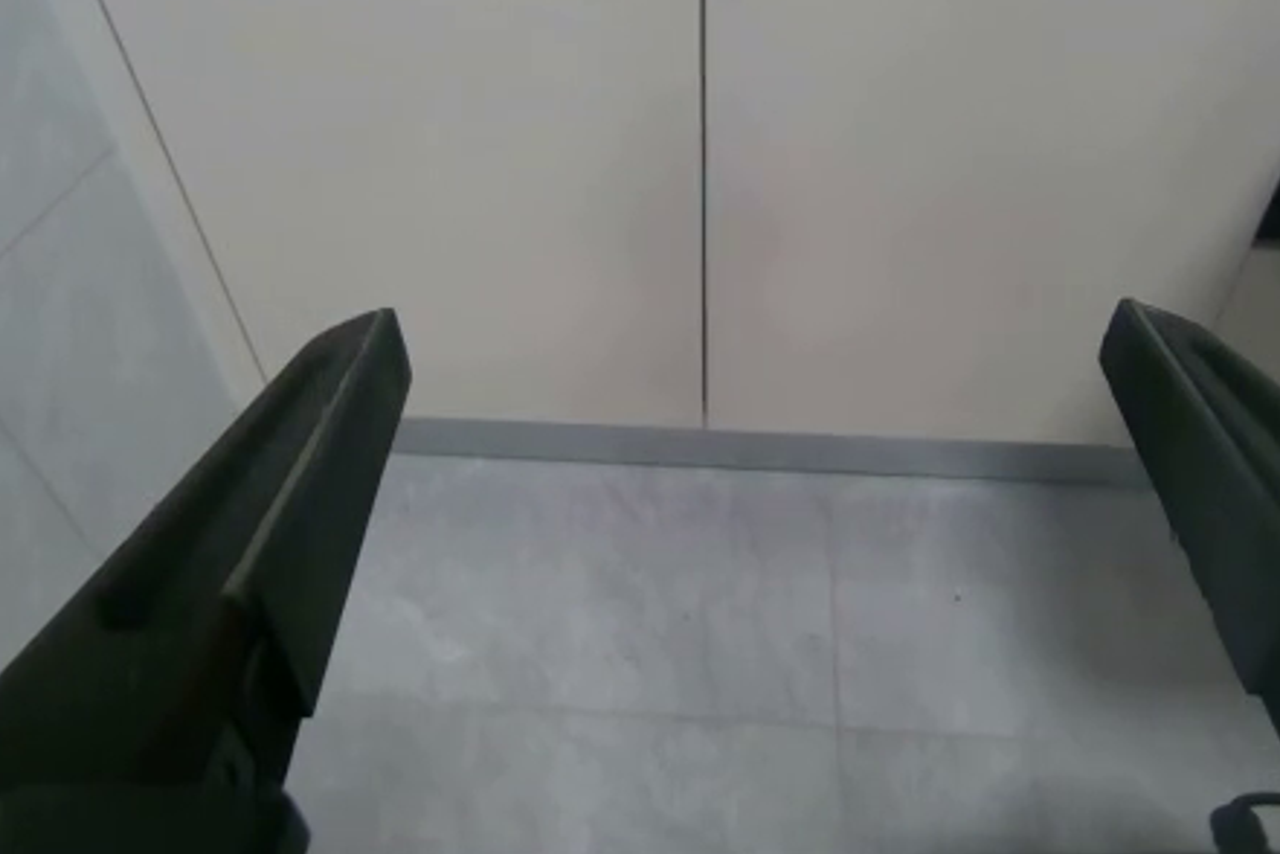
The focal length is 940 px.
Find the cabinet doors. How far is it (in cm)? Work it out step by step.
Position in the image: (683, 135)
Opposite edges: (161, 135), (700, 135)
Apparent size = 700 - 161 = 539 px
Actual size ≈ 41.1 cm
Distance from the camera = focal length · actual size / apparent size = 940 · 41.1 / 539 = 71.7 cm
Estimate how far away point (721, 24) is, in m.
0.612
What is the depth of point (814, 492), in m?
0.987
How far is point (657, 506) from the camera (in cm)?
97.6
